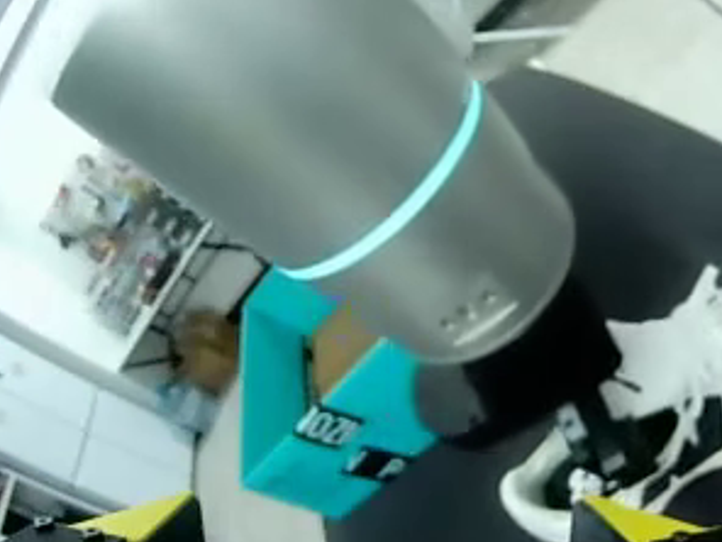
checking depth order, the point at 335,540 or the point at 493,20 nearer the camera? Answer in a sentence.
Comparing the point at 335,540 and the point at 493,20, the smaller distance from the camera belongs to the point at 335,540.

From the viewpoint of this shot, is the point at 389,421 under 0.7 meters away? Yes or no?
yes

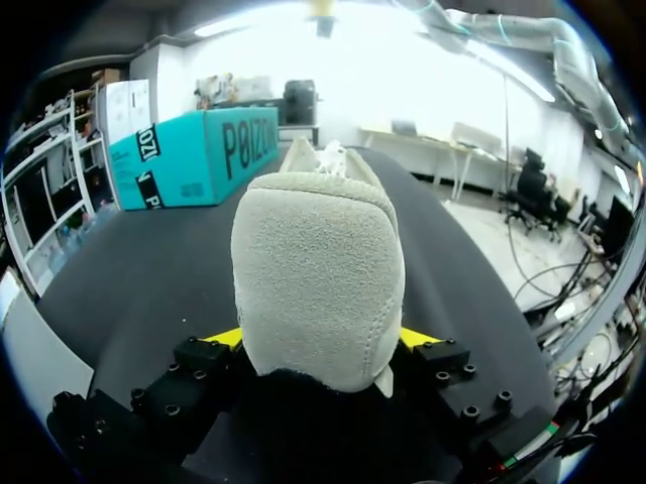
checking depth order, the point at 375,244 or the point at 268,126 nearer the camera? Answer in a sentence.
Comparing the point at 375,244 and the point at 268,126, the smaller distance from the camera belongs to the point at 375,244.

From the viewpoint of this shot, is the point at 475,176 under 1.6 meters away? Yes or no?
no

